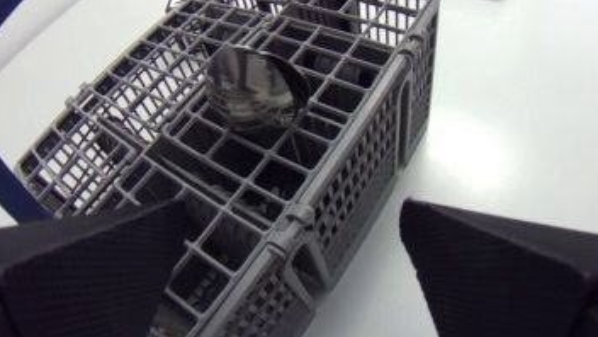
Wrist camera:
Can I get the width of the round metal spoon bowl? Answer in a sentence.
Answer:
Width-wise, the round metal spoon bowl comes in at 3.7 cm.
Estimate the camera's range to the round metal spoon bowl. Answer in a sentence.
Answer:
The image puts the round metal spoon bowl at a depth of 14.3 cm.
